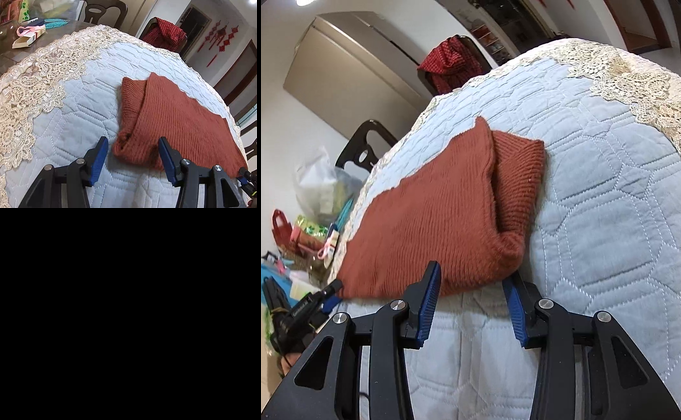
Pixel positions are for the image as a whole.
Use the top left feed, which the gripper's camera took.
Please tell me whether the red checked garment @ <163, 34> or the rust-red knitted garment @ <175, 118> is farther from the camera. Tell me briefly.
Looks like the red checked garment.
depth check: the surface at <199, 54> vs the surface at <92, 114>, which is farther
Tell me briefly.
It would be the surface at <199, 54>.
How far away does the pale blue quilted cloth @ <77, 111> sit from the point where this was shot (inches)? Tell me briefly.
Roughly 5.2 inches.
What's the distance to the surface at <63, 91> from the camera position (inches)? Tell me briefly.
It's roughly 5.5 inches from the lens.
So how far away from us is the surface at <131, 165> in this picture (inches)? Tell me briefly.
The surface at <131, 165> sits about 4.5 inches away.
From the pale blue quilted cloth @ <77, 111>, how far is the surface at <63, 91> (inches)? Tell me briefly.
I'd say 1.5 inches.
